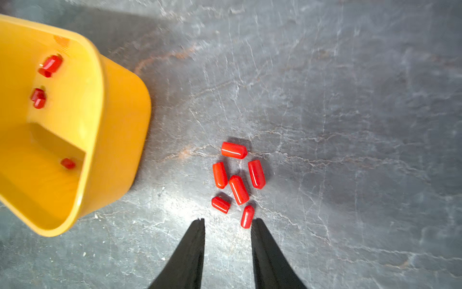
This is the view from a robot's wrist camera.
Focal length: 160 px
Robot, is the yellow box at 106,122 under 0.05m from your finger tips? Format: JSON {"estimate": false}
